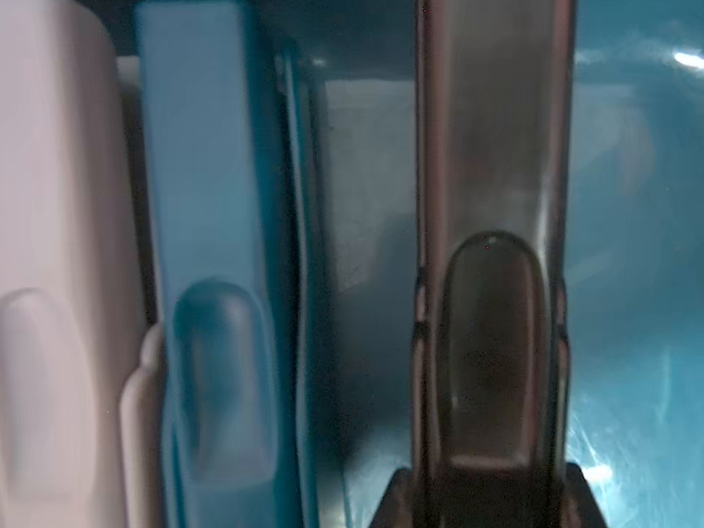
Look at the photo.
Operator: Tell me if the spot at (403, 452) is beyond 290 mm from the camera.
Options: No | Yes
Robot: No
Operator: Range to the spot at (584, 361)?
Options: 27 mm | 13 mm | 120 mm | 57 mm
Robot: 120 mm
Operator: The spot at (152, 67) is how far from the spot at (532, 507)?
Options: 95 mm | 157 mm
Robot: 95 mm
Operator: the depth at the spot at (532, 507)?
Options: 47 mm | 75 mm
Robot: 75 mm
